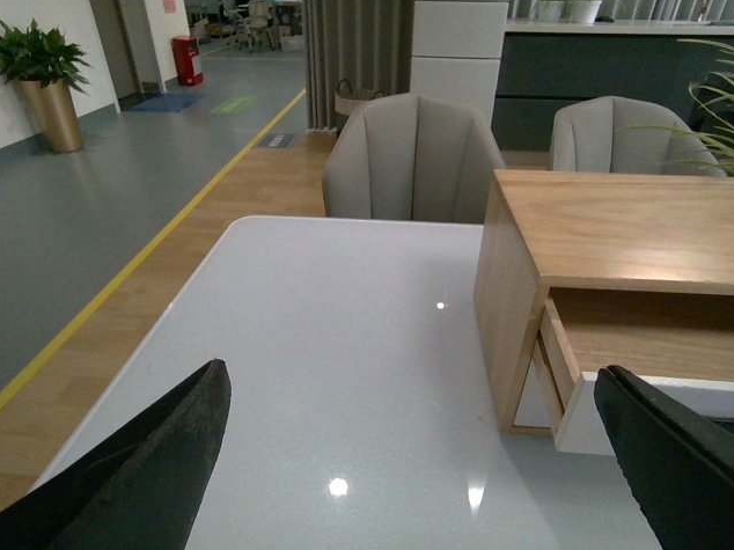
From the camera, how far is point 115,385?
56.4 cm

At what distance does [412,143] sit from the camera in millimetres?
1060

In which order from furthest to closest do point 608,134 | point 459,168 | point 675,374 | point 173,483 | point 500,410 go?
point 608,134 > point 459,168 > point 500,410 > point 675,374 > point 173,483

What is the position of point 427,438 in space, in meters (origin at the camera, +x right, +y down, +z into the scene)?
(0.067, 0.179, 0.503)

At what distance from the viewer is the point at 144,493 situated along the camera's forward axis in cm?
6.9

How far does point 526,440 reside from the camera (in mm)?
498

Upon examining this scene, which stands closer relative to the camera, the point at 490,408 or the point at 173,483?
the point at 173,483

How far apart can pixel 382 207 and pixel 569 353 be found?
0.80 meters

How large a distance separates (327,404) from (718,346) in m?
0.39

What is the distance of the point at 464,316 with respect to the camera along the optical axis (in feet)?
2.26

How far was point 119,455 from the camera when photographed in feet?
0.23

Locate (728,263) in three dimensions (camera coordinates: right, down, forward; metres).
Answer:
(0.327, -0.010, 0.414)

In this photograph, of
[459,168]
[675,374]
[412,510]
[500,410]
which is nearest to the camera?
[675,374]

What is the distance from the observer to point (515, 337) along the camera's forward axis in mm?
461

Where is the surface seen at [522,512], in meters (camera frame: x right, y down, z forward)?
(0.148, 0.225, 0.431)

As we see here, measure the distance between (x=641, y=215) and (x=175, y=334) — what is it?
0.61 meters

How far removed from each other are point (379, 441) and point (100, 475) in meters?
0.46

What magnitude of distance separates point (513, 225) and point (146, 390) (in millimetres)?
471

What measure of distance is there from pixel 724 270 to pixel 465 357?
0.30 m

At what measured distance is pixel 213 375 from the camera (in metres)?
0.09

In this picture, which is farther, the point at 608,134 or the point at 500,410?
the point at 608,134

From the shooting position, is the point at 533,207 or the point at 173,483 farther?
the point at 533,207

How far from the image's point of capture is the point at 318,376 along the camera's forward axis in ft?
1.92
